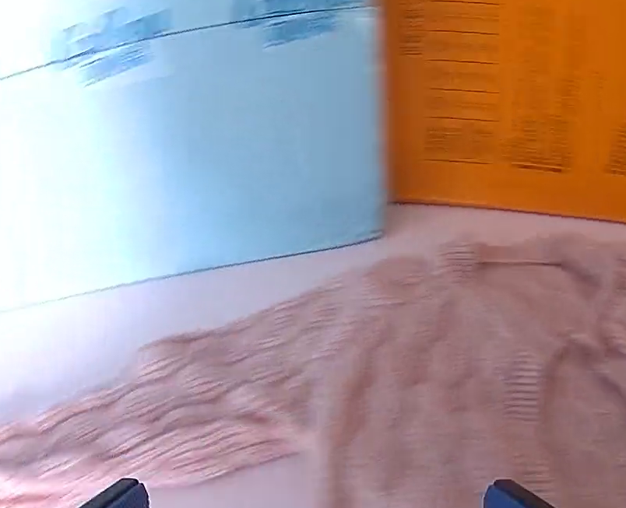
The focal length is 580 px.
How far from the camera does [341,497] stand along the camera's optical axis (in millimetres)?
189

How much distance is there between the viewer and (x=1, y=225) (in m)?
0.286

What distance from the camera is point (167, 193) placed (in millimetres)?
296

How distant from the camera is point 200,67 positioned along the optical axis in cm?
26.2

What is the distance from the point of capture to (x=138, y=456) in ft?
0.728

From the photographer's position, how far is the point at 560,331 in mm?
258

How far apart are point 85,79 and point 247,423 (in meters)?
0.175

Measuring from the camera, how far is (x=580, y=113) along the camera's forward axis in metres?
0.309

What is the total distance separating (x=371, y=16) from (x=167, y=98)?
0.339 feet

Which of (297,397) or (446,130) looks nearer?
(297,397)

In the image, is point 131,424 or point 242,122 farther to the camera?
point 242,122

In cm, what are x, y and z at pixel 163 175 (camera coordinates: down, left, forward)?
(-4.2, 7.6, 29.0)

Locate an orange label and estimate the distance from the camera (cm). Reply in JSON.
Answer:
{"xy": [546, 26], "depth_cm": 28.7}

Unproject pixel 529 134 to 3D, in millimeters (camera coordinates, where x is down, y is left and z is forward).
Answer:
(-74, -127, 326)

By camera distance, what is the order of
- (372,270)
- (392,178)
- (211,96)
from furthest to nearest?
(392,178), (372,270), (211,96)

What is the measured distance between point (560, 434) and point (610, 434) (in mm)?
22

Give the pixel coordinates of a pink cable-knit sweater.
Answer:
(508, 376)

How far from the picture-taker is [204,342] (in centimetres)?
27.6

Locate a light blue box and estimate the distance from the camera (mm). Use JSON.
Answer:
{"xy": [63, 98], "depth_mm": 256}

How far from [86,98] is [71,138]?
2.3 centimetres
